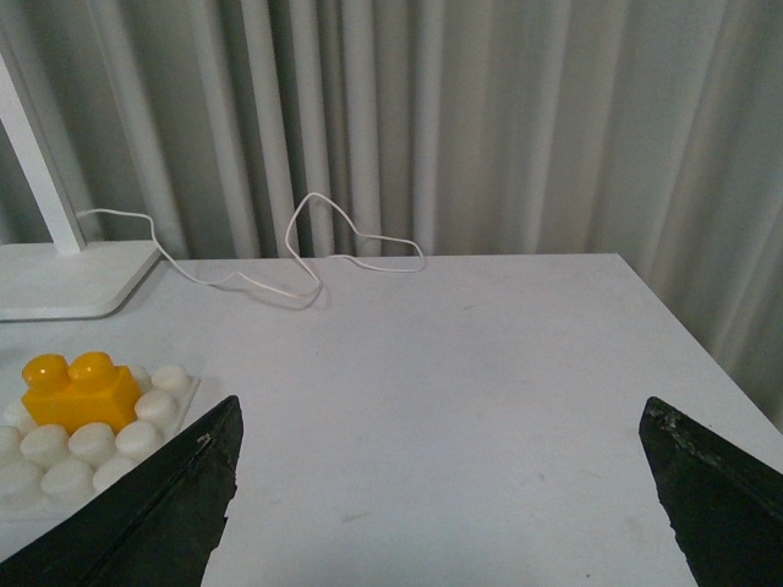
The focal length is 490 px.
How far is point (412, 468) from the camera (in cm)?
33.1
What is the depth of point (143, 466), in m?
0.08
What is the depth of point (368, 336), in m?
0.46
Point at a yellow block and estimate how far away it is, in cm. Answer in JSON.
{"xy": [80, 394], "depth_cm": 32.1}
